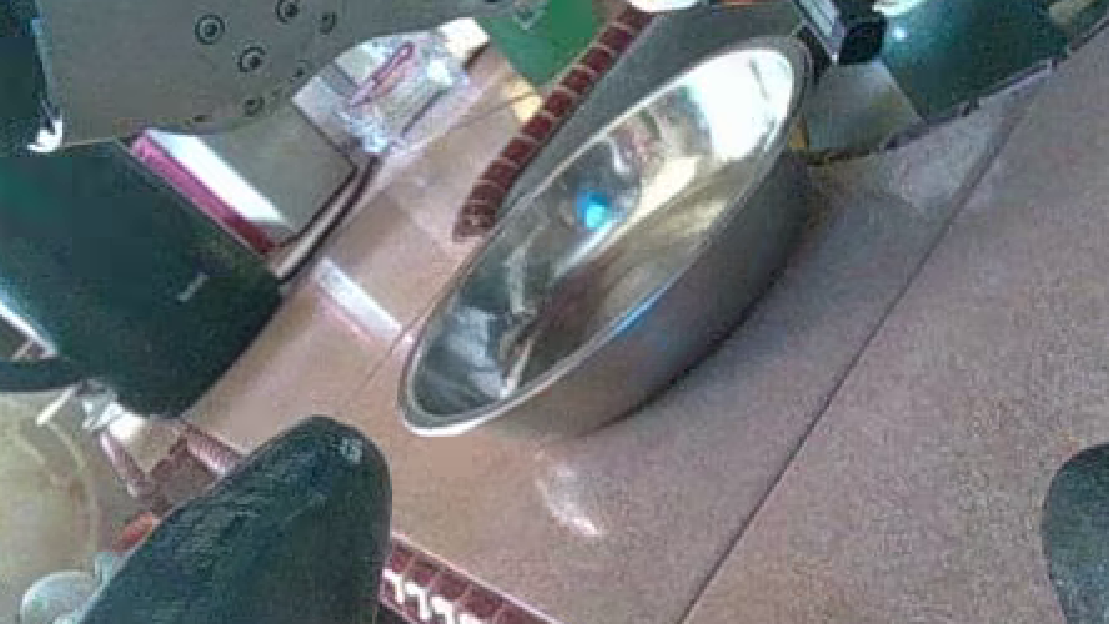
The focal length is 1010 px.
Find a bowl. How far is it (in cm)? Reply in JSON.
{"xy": [640, 250], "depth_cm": 31.5}
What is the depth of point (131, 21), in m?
0.178
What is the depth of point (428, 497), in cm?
30.0
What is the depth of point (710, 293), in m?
0.224
